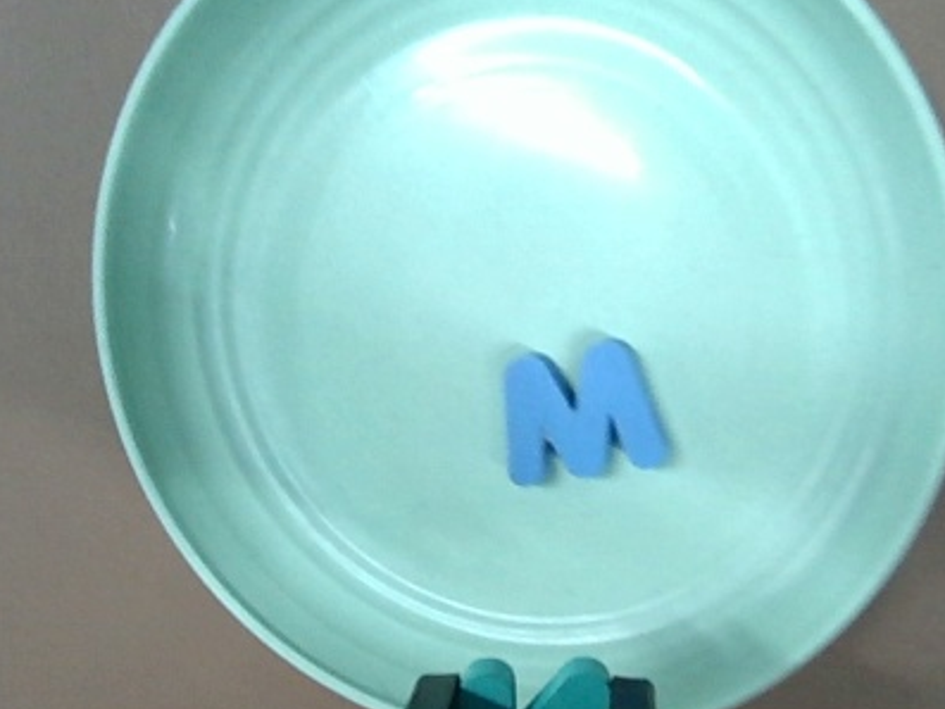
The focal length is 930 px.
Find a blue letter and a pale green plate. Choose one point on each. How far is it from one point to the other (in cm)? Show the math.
Blue letter: at (612, 412), depth ~ 21.6 cm
Pale green plate: at (517, 91), depth ~ 21.2 cm
Gap in the image plane ~ 7.7 cm
Depth gap = 21.6 - 21.2 = 0.4 cm
Distance = sqrt(gap in the image plane**2 + depth gap**2) = sqrt(7.7**2 + 0.4**2) = 7.7 cm
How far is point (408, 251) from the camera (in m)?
0.224
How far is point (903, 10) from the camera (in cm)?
19.7
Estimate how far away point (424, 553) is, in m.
0.238
